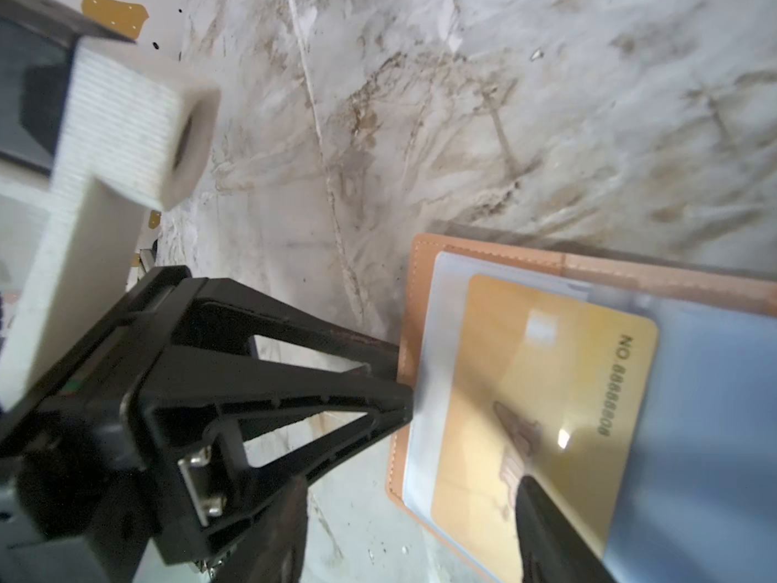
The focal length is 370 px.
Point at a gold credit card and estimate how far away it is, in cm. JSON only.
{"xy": [553, 359], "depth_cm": 10.7}
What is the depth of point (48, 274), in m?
0.085
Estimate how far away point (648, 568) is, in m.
0.090
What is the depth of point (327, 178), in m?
0.198
